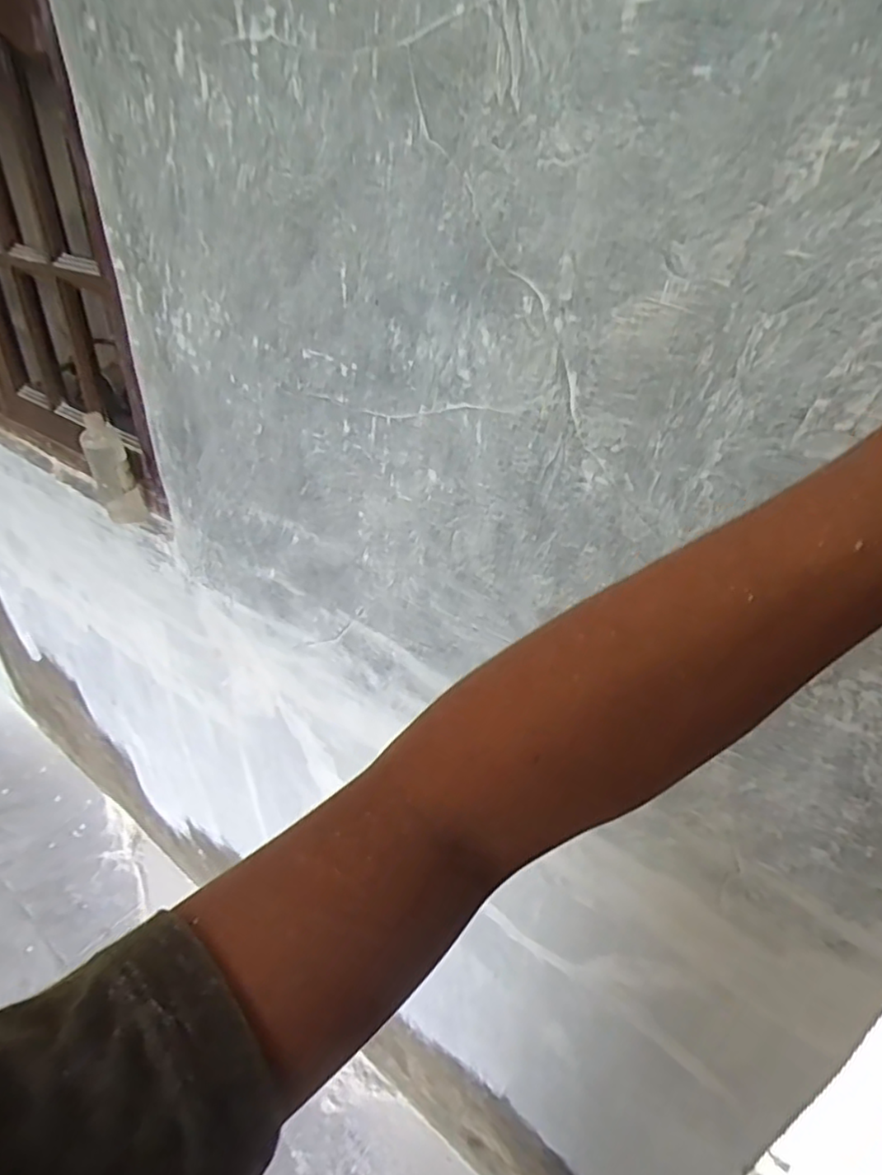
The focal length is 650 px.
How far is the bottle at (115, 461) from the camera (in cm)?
94.6
